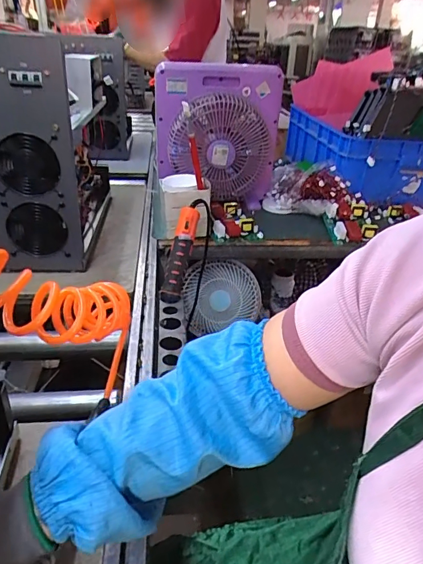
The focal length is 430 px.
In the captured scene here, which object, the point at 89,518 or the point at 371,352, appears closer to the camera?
the point at 371,352

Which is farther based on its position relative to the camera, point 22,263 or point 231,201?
point 231,201

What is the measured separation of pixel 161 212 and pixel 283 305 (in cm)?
54.5

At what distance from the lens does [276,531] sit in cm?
52.6

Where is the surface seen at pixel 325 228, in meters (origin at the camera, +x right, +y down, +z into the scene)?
(0.280, -0.133, 1.053)

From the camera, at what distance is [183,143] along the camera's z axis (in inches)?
39.66

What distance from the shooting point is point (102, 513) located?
32.3 centimetres

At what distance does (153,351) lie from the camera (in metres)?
0.682

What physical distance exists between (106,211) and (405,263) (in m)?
0.977

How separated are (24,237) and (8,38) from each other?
34.6 cm

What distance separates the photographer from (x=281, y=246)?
1000 millimetres

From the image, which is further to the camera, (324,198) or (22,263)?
(324,198)

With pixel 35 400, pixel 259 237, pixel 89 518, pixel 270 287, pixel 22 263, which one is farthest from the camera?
pixel 270 287

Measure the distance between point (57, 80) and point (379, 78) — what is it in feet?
2.436

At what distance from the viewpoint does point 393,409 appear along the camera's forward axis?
0.866ft

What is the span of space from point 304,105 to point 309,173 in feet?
1.593

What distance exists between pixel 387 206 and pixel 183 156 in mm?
573

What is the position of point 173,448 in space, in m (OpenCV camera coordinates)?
(-0.031, 0.136, 0.347)

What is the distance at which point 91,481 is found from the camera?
0.322m

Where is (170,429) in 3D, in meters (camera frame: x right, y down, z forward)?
(-0.034, 0.121, 0.351)

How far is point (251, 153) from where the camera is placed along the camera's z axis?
1078 millimetres

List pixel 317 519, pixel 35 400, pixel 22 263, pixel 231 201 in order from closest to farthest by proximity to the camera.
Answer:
1. pixel 317 519
2. pixel 35 400
3. pixel 22 263
4. pixel 231 201

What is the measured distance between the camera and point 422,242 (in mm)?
260
